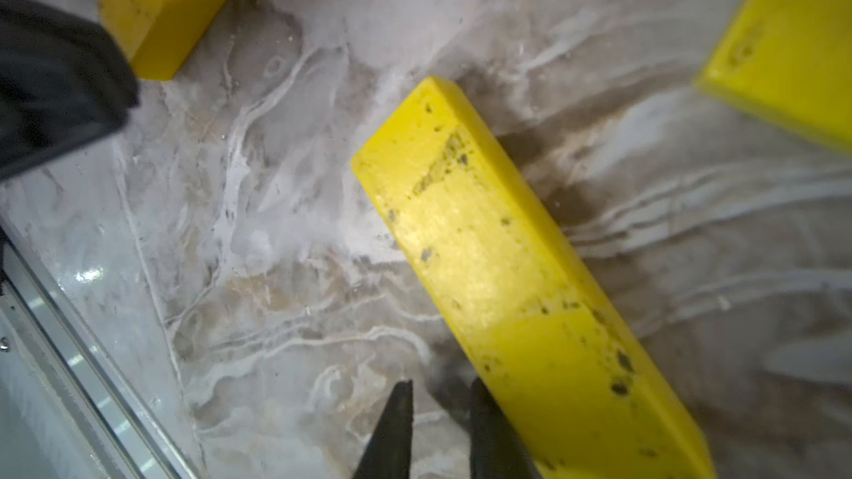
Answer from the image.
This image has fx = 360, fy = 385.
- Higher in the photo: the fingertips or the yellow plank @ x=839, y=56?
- In the photo, the yellow plank @ x=839, y=56 appears higher than the fingertips.
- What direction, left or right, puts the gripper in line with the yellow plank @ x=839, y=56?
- Right, that's it.
